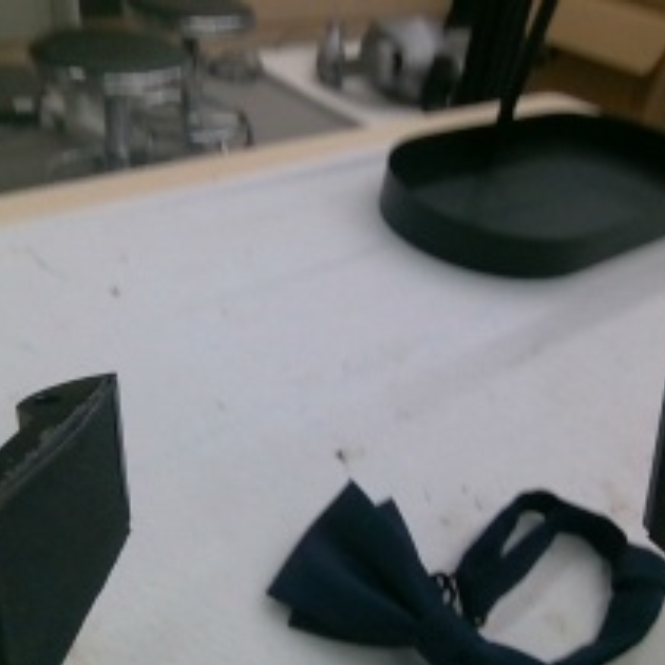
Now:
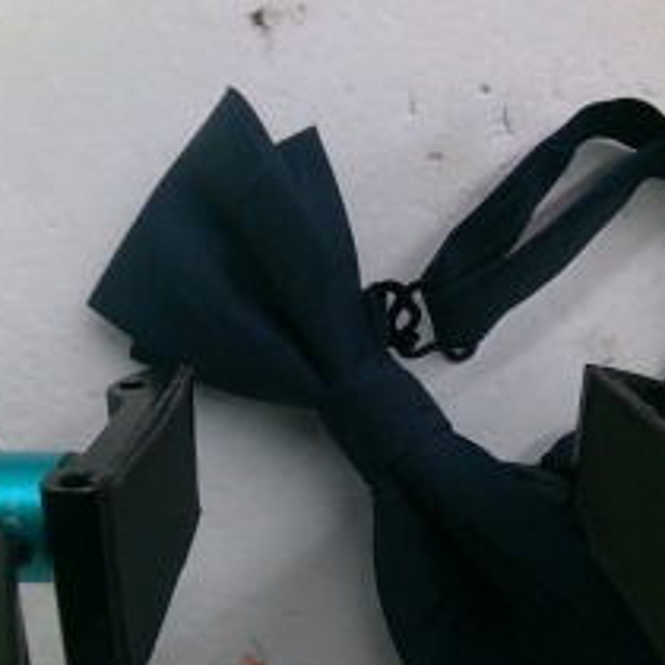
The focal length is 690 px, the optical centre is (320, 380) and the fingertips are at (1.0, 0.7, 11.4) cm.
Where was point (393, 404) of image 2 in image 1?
[455, 630]
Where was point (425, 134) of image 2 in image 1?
[437, 511]
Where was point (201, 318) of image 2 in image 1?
[341, 593]
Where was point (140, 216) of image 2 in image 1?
[299, 545]
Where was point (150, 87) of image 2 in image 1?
[286, 487]
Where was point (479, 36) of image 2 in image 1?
[456, 465]
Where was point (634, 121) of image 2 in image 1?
[545, 502]
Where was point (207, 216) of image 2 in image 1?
[339, 542]
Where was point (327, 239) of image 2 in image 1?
[409, 547]
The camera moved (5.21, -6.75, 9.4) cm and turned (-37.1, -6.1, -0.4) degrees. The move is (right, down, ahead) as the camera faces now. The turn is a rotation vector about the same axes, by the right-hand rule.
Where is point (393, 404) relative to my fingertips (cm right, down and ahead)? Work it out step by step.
In image 1: (455, 630)
Lens distortion: small
Corrected for the turn = (455, 630) rotated by (37.1, 6.1, 0.4) degrees = (533, 168)
Shift in y = 168 − 404 = -236 px
Pixels from centre = 168 − 380 = -212 px
Depth = (focal length × move down − pixels from centre × move ahead) / shift = (690 × (-6.75) − (-212) × 9.4) / (-236) = (-4657.5 − (-1992.8)) / (-236) = -2664.7 / (-236) = 11.3 cm
Right of the camera = (x − centre x) × depth / focal length = (393 − 320) × 11.3 / 690 = 1.2 cm
Down from the camera = (y − centre y) × depth / focal length = (404 − 380) × 11.3 / 690 = 0.4 cm
Offset = (right, down, depth) − fingertips = (1.2, 0.4, 11.3) − (1.0, 0.7, 11.4) = (0.2, -0.3, -0.1) cm
Between the fingers? yes
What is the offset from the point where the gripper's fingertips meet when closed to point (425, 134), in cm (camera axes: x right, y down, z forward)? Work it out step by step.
In image 1: (437, 511)
Lens distortion: small
Corrected for the turn = (437, 511) rotated by (37.1, 6.1, 0.4) degrees = (533, 36)
Shift in x = 533 − 425 = 108 px
Pixels from centre = 533 − 320 = 213 px
Depth = (focal length × move right − pixels from centre × move ahead) / shift = (690 × 5.21 − 213 × 9.4) / 108 = (3594.9 − 2002.2) / 108 = 1592.7 / 108 = 14.7 cm
Right of the camera = (x − centre x) × depth / focal length = (425 − 320) × 14.7 / 690 = 2.2 cm
Down from the camera = (y − centre y) × depth / focal length = (134 − 380) × 14.7 / 690 = -5.2 cm
Offset = (right, down, depth) − fingertips = (2.2, -5.2, 14.7) − (1.0, 0.7, 11.4) = (1.2, -5.9, 3.3) cm
Between the fingers? no
